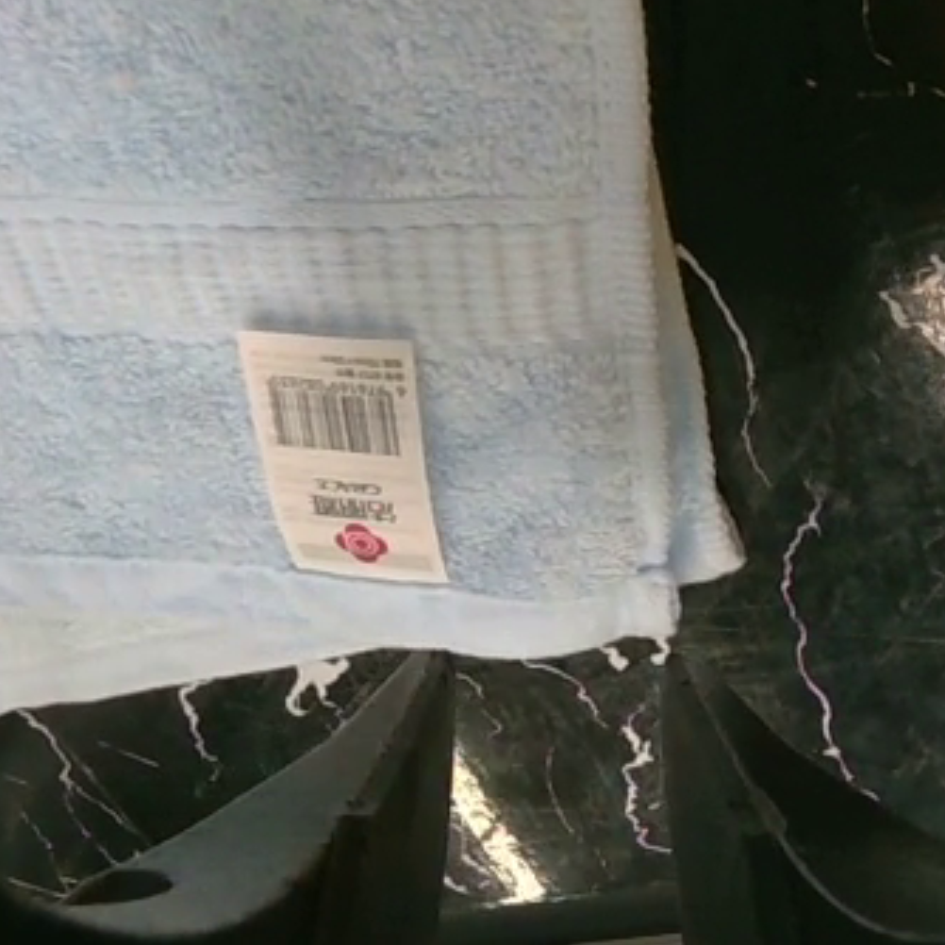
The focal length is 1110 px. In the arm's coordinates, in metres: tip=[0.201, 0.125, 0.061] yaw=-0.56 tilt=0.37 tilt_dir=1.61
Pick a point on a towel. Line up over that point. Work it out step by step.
Towel: at (26, 123)
Where the gripper would land: (616, 509)
Offset right in the picture ≈ -0.096 m
Offset up in the picture ≈ 0.059 m
Picture right, in the arm's axes = (cos(yaw), sin(yaw)) = (cos(-0.56), sin(-0.56)) = (0.847, -0.531)
Picture up, in the arm's axes = (-sin(yaw), cos(yaw)) = (0.531, 0.847)
Move = offset right · picture right + offset up · picture up = -0.096 · (0.847, -0.531) + 0.059 · (0.531, 0.847) = (-0.050, 0.101) m
Target = tip + move = (0.201, 0.125) + (-0.050, 0.101) = (0.151, 0.226) m
Length of the move = √((-0.050)² + 0.101²) = 0.113 m
Lined up before moving (within 0.02 m)? 0.113 ≥ 0.02, so no
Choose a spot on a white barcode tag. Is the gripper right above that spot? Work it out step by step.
White barcode tag: at (335, 400)
Where the gripper would land: (616, 509)
Offset right in the picture ≈ -0.049 m
Offset up in the picture ≈ 0.016 m
Picture right, in the arm's axes = (cos(yaw), sin(yaw)) = (cos(-0.56), sin(-0.56)) = (0.847, -0.531)
Picture up, in the arm's axes = (-sin(yaw), cos(yaw)) = (0.531, 0.847)
Move = offset right · picture right + offset up · picture up = -0.049 · (0.847, -0.531) + 0.016 · (0.531, 0.847) = (-0.033, 0.040) m
Target = tip + move = (0.201, 0.125) + (-0.033, 0.040) = (0.168, 0.165) m
Length of the move = √((-0.033)² + 0.040²) = 0.052 m
Lined up (within 0.02 m)? 0.052 ≥ 0.02, so no
